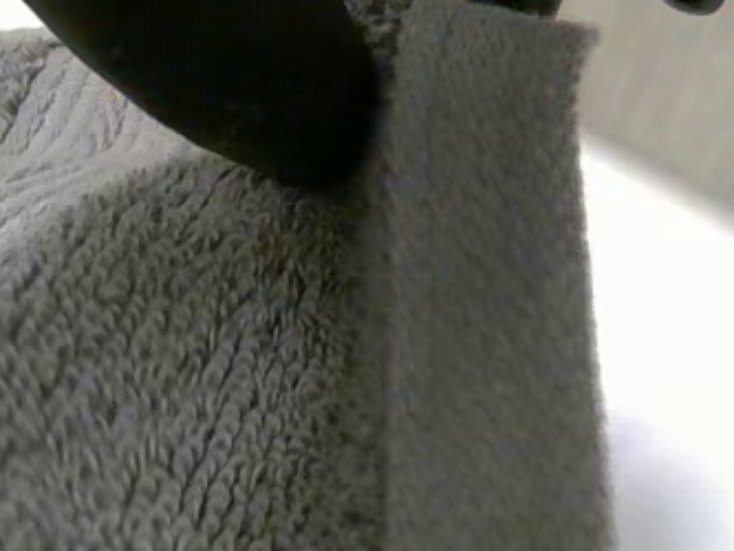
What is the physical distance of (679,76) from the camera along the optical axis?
0.515m

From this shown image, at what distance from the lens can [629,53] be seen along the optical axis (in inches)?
21.05

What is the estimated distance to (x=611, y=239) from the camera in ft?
1.386

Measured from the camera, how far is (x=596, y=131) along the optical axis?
55.9cm

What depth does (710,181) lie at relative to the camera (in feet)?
1.684

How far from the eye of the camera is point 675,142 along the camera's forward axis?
525 mm

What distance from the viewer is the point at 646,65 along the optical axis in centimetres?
52.8
